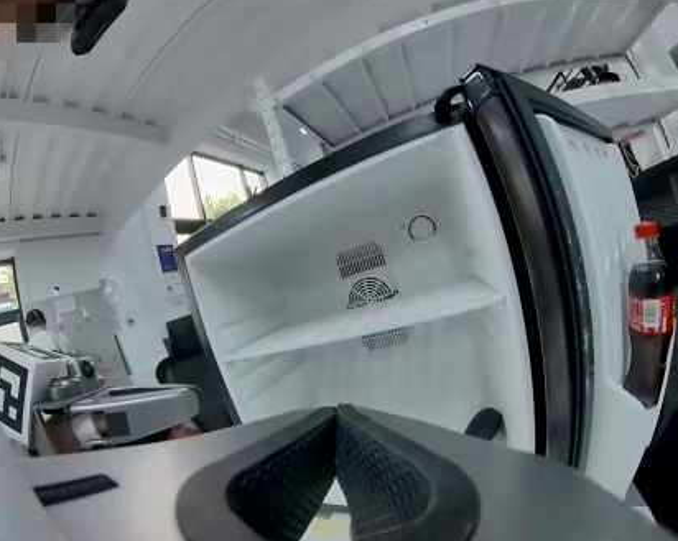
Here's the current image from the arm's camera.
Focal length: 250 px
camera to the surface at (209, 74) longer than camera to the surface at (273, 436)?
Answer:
Yes
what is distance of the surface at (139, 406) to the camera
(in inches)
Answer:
5.6 in
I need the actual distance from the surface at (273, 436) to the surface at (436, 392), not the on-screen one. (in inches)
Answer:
16.8 in
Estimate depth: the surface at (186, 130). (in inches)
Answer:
70.2 in
